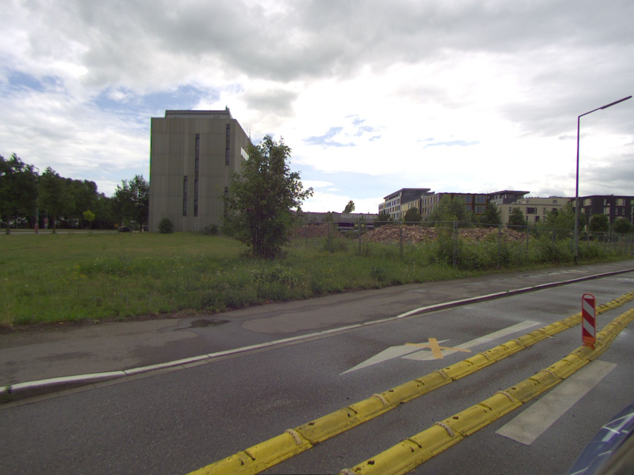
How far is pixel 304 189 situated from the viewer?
16828mm

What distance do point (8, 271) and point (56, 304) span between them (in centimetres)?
768

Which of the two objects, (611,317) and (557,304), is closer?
(611,317)

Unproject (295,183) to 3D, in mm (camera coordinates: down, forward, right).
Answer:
(-2245, 17002, -967)

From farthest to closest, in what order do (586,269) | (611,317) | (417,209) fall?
(417,209)
(586,269)
(611,317)

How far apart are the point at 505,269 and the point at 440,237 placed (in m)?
3.08

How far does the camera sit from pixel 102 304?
6.78m

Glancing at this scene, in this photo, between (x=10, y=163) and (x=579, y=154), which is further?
(x=10, y=163)

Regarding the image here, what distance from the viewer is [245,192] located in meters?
15.8

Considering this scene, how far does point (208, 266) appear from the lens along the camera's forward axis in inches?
497

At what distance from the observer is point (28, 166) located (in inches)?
2034

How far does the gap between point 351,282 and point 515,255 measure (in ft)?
38.0

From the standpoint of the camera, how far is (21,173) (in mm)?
50529

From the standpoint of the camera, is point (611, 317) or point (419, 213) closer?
point (611, 317)

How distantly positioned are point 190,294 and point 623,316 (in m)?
8.23

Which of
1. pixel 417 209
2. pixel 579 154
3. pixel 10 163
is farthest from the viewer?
pixel 417 209

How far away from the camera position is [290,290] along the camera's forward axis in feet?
28.9

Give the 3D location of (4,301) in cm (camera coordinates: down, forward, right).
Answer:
(107, 659, -541)

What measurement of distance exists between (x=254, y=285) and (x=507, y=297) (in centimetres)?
659

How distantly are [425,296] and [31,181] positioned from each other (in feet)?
200

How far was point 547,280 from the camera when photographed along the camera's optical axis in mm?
14089

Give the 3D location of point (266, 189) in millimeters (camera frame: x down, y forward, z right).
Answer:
(-2042, 17159, -2252)

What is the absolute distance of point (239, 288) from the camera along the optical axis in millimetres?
8486
